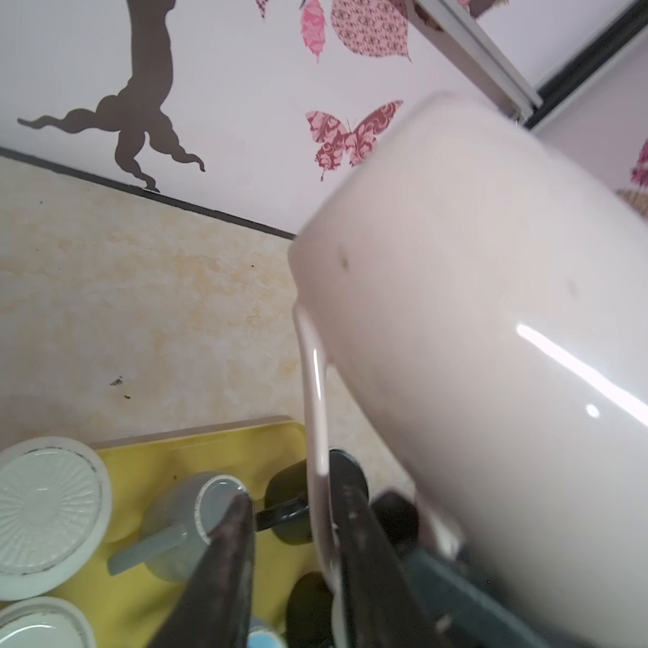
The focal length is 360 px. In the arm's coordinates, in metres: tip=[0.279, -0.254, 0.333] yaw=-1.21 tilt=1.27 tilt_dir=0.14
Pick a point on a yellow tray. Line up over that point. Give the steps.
Yellow tray: pixel (127, 603)
Spot straight below the gripper: (292, 515)
Error right in the image ≈ 0.046 m (measured in the arm's xy plane; from this camera angle, the point appears left of the landing spot)
Error up in the image ≈ 0.007 m (measured in the arm's xy plane; from this camera angle, the point appears below the landing spot)
Image right, in the arm's axes = (cos(yaw), sin(yaw)) = (cos(-1.21), sin(-1.21)) = (0.353, -0.936)
Image up, in the arm's axes = (-sin(yaw), cos(yaw)) = (0.936, 0.353)
Move = error right × image right + error up × image up = 0.046 × (0.353, -0.936) + 0.007 × (0.936, 0.353) = (0.023, -0.041) m
New position = tip + move = (0.279, -0.254) + (0.023, -0.041) = (0.302, -0.295) m
Distance to move = √(0.023² + (-0.041)²) = 0.047 m
Lined up already (within 0.02 m)? 0.047 ≥ 0.02, so no
